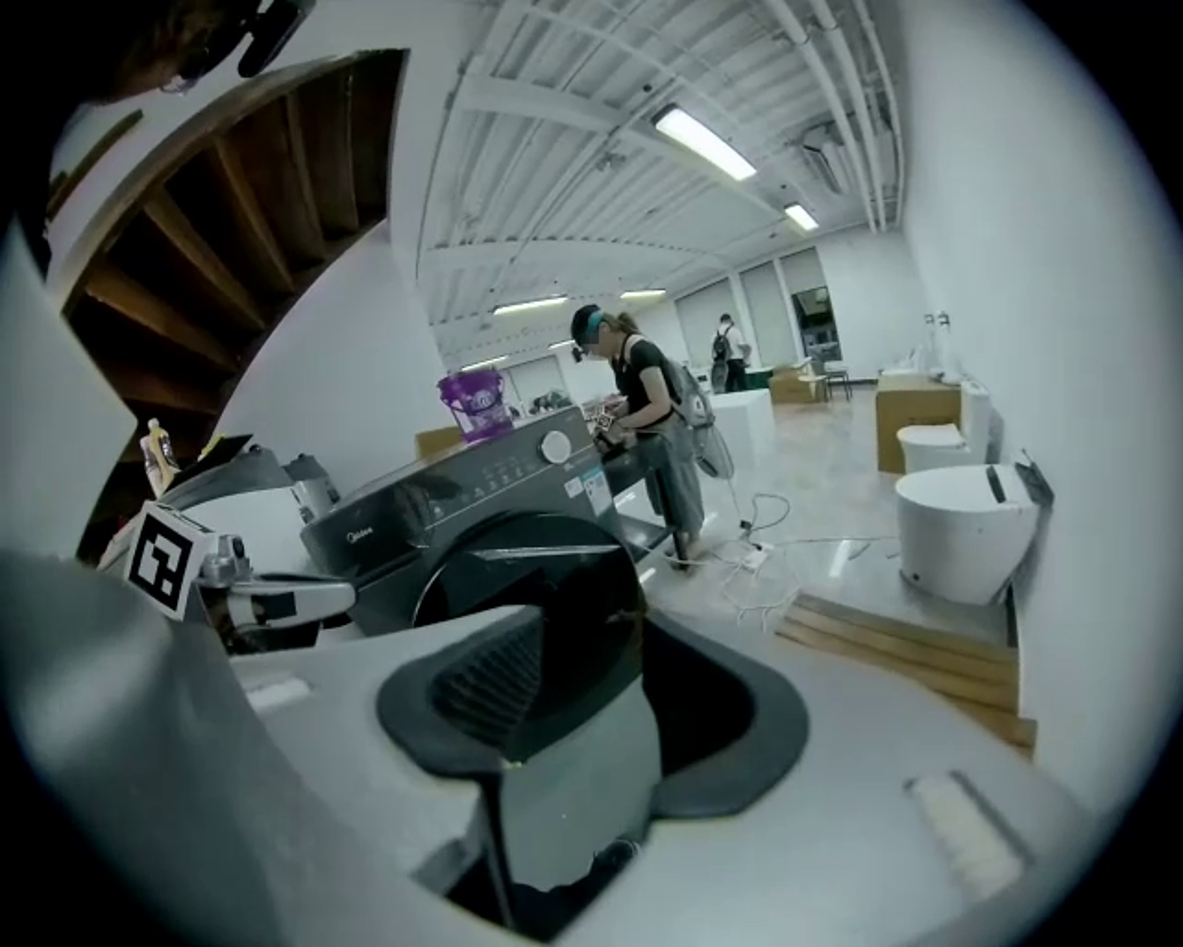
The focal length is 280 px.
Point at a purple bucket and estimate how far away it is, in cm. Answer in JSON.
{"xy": [470, 393], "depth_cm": 63.5}
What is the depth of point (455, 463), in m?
0.451
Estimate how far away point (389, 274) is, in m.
1.393
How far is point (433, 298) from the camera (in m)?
2.851
